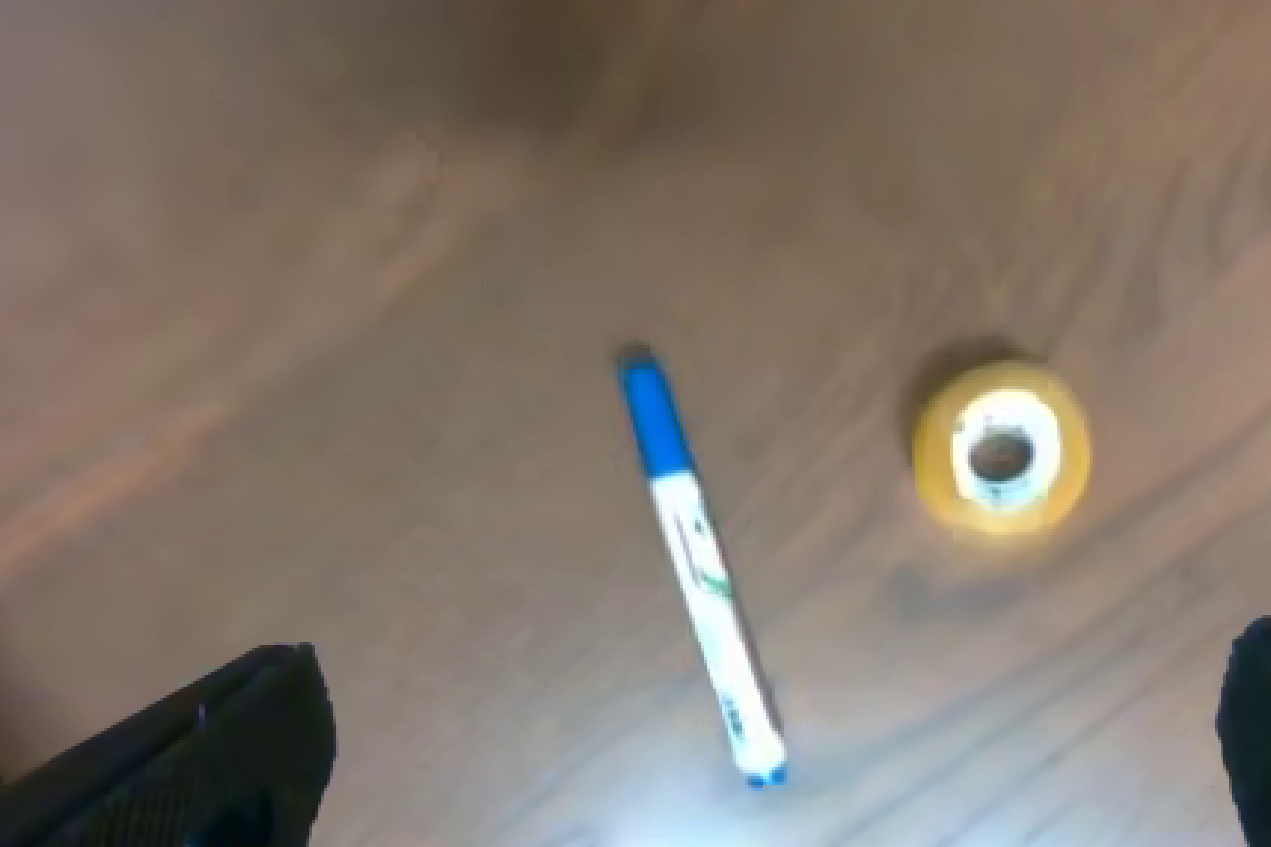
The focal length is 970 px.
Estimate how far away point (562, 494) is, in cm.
32.0
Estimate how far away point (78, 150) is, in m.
0.33
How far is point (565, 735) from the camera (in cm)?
31.1
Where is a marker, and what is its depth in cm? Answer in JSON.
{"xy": [752, 729], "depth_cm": 30.9}
